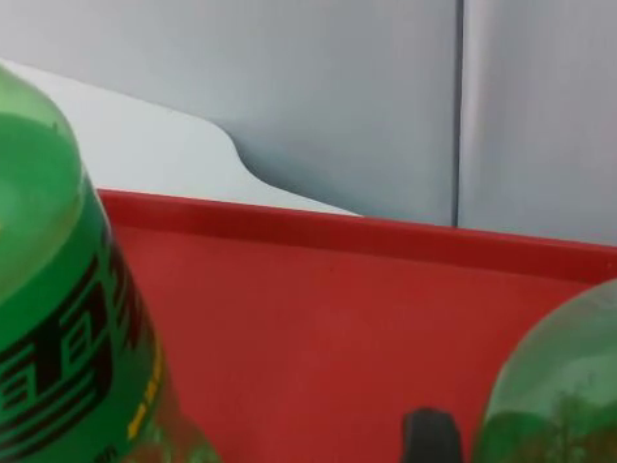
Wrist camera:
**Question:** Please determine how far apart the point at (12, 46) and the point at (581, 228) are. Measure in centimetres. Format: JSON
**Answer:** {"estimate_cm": 33.5}

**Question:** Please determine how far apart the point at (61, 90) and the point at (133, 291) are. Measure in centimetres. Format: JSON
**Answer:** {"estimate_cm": 32.5}

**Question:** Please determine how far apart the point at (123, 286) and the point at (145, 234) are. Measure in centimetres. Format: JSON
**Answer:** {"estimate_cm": 20.8}

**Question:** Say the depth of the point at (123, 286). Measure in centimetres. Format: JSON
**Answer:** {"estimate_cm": 16.9}

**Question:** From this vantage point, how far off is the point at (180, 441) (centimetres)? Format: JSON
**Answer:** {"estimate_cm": 22.1}

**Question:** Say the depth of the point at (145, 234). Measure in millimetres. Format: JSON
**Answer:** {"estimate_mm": 374}

